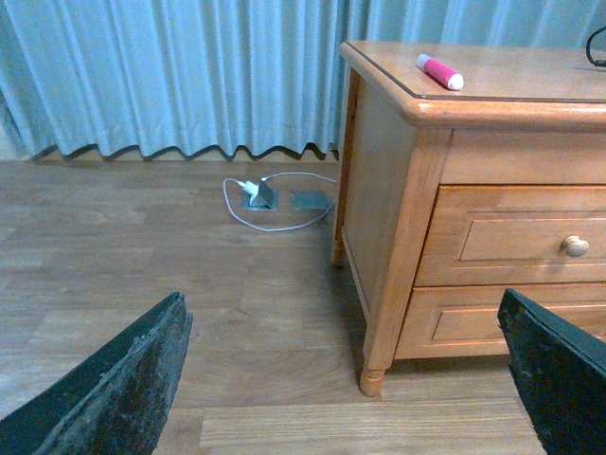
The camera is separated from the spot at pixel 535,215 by forty-five centimetres.
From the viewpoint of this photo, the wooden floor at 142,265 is ninety-five centimetres away.
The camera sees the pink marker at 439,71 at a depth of forty-one centimetres.
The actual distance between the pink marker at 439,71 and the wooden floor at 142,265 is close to eighty-two centimetres.
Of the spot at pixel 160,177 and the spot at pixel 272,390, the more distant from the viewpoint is the spot at pixel 160,177.
